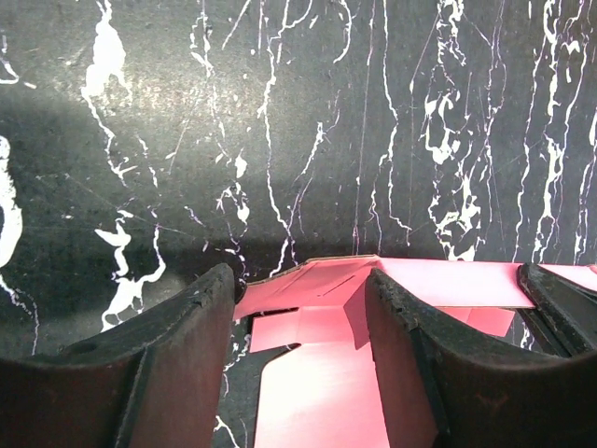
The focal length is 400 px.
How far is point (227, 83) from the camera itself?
17.8cm

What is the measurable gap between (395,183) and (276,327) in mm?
107

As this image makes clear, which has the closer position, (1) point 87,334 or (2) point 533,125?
(1) point 87,334

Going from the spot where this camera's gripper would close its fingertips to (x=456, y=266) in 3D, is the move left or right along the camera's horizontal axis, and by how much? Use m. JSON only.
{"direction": "right", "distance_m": 0.066}

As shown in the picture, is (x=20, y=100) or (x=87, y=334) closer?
(x=20, y=100)

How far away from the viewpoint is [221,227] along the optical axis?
0.190 metres

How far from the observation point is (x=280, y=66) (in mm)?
188

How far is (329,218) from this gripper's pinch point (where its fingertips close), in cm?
7.5

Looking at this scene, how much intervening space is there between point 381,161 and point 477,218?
0.329ft

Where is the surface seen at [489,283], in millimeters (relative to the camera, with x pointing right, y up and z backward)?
(79, -24, -164)

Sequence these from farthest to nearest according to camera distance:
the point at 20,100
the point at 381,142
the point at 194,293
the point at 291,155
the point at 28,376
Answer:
the point at 381,142
the point at 291,155
the point at 20,100
the point at 194,293
the point at 28,376

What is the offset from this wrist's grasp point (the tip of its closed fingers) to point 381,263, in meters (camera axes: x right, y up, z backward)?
(0.033, 0.003, -0.011)

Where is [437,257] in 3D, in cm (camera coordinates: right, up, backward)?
(9.3, -2.2, -26.8)

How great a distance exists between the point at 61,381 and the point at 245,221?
0.152m

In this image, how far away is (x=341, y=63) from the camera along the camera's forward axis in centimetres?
20.4

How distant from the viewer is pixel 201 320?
102 mm

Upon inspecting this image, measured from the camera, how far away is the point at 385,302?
0.112m

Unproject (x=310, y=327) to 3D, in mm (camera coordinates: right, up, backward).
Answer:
(7, -57, -223)

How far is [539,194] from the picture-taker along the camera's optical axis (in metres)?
0.313

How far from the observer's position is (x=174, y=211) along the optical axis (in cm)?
17.8

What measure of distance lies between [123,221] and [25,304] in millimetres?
48

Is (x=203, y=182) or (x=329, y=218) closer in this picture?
(x=203, y=182)

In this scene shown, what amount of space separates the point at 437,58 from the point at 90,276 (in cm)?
21.5

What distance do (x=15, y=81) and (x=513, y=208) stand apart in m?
0.308

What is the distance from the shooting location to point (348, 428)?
25.7cm

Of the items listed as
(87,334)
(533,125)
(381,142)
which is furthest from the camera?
(533,125)

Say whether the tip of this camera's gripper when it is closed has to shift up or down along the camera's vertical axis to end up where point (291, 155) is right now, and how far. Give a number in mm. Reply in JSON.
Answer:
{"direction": "up", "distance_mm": 53}
